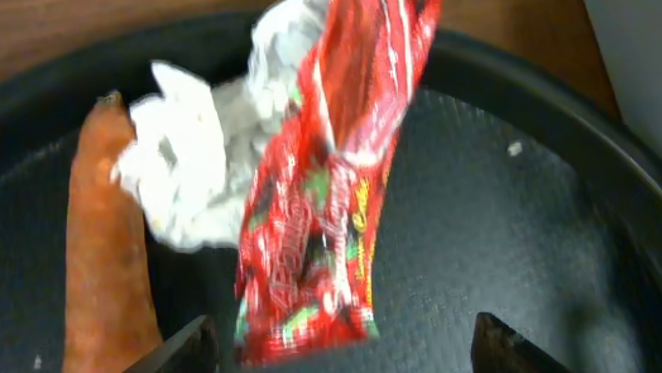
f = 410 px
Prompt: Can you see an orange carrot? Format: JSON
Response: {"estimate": true}

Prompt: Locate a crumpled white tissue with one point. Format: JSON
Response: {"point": [196, 153]}

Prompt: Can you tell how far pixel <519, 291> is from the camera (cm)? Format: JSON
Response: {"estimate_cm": 16.3}

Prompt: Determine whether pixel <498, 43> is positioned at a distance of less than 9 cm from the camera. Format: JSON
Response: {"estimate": false}

